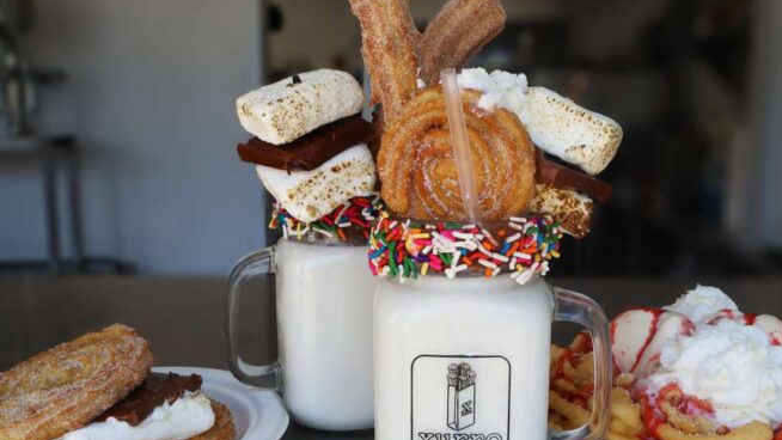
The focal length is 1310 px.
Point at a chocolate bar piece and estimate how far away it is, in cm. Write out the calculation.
Position in the image: (307, 146)
Endpoints: (243, 160), (372, 130)
Size in pixels = √((372 - 243)² + (160 - 130)²) = 132 px
Real size ≈ 6.5 cm
Depth = focal length × real size / size in pixels = 1310 × 6.5 / 132 = 64.5 cm
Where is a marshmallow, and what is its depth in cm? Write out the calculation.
Position in the image: (299, 105)
Endpoints: (239, 121), (361, 89)
Size in pixels = √((361 - 239)² + (121 - 89)²) = 126 px
Real size ≈ 6.2 cm
Depth = focal length × real size / size in pixels = 1310 × 6.2 / 126 = 64.5 cm
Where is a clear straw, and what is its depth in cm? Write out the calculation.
Position in the image: (460, 144)
Endpoints: (447, 68), (474, 221)
Size in pixels = √((474 - 447)² + (221 - 68)²) = 155 px
Real size ≈ 6.9 cm
Depth = focal length × real size / size in pixels = 1310 × 6.9 / 155 = 58.3 cm
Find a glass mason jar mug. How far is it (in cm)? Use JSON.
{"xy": [475, 393], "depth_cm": 59.5}
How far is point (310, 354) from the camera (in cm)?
70.2
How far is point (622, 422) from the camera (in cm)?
65.4
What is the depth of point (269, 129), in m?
0.630
